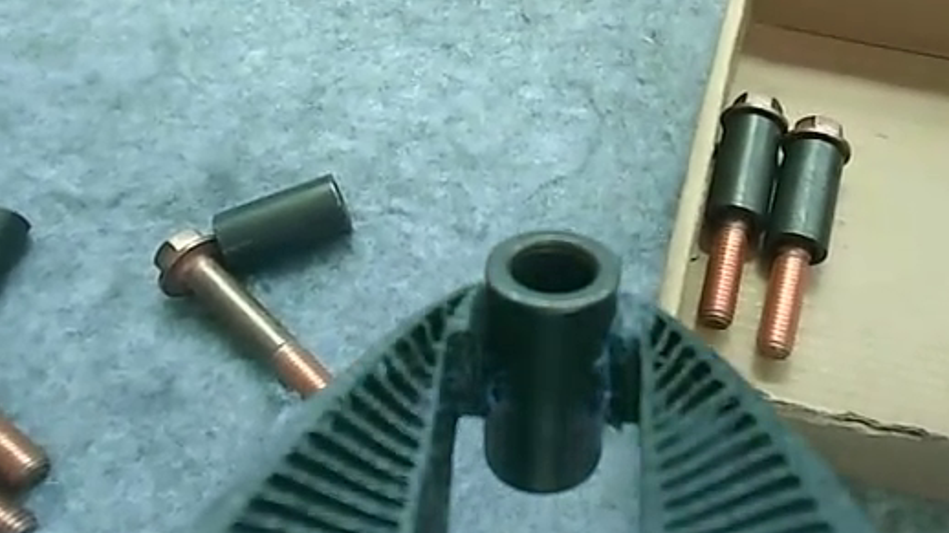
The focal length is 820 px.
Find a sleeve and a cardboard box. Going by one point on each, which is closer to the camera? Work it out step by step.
Sleeve: at (545, 354), depth ≈ 11.1 cm
Cardboard box: at (937, 8), depth ≈ 27.2 cm
Comparison: 11.1 < 27.2
Answer: sleeve
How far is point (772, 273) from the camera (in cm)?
23.3
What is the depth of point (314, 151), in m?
0.261
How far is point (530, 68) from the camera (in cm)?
28.3
